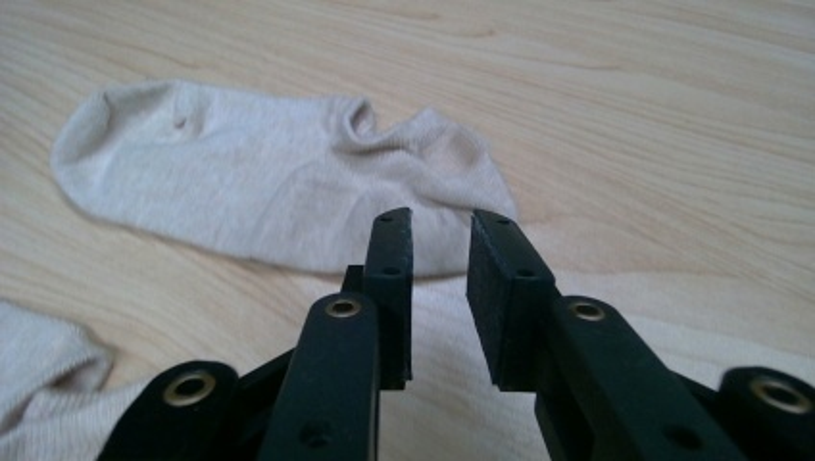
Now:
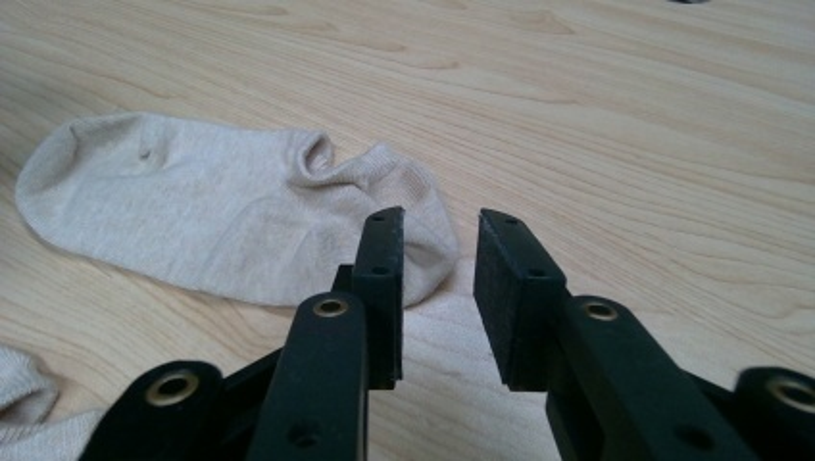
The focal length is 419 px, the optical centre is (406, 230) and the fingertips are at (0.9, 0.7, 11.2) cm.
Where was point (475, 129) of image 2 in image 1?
[518, 96]
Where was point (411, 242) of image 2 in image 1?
[470, 207]
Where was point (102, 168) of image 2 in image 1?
[137, 136]
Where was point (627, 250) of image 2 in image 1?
[686, 215]
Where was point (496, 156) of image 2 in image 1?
[543, 122]
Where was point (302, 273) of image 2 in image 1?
[357, 239]
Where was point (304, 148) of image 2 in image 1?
[350, 113]
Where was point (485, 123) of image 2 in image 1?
[528, 90]
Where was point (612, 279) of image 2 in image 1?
[673, 243]
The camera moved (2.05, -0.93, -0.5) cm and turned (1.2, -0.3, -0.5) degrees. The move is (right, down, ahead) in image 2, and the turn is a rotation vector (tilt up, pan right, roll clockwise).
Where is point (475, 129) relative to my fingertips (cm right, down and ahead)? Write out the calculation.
In image 1: (518, 96)
Lens distortion: small
With the camera's turn undone = (518, 96) rotated by (-1.2, 0.3, 0.5) degrees = (521, 106)
Shift in x = 521 - 475 = 46 px
Pixels from centre = 521 - 406 = 115 px
Depth = (focal length × move right - pixels from centre × move ahead) / shift = (419 × 2.05 - 115 × (-0.5)) / 46 = (858.95 - (-57.5)) / 46 = 916.45 / 46 = 19.9 cm
Right of the camera = (x - centre x) × depth / focal length = (475 - 406) × 19.9 / 419 = 3.3 cm
Down from the camera = (y - centre y) × depth / focal length = (129 - 230) × 19.9 / 419 = -4.8 cm
From the fingertips = (right, down, depth) - fingertips = (3.3, -4.8, 19.9) - (0.9, 0.7, 11.2) = (2.4, -5.5, 8.7) cm
Between the fingers? no
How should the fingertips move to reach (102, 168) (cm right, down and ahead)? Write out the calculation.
In image 1: (137, 136)
Lens distortion: small
With the camera's turn undone = (137, 136) rotated by (-1.2, 0.3, 0.5) degrees = (142, 143)
Shift in x = 142 - 102 = 40 px
Pixels from centre = 142 - 406 = -264 px
Depth = (focal length × move right - pixels from centre × move ahead) / shift = (419 × 2.05 - (-264) × (-0.5)) / 40 = (858.95 - 132) / 40 = 726.95 / 40 = 18.2 cm
Right of the camera = (x - centre x) × depth / focal length = (102 - 406) × 18.2 / 419 = -13.2 cm
Down from the camera = (y - centre y) × depth / focal length = (168 - 230) × 18.2 / 419 = -2.7 cm
From the fingertips = (right, down, depth) - fingertips = (-13.2, -2.7, 18.2) - (0.9, 0.7, 11.2) = (-14.1, -3.4, 7.0) cm
Between the fingers? no
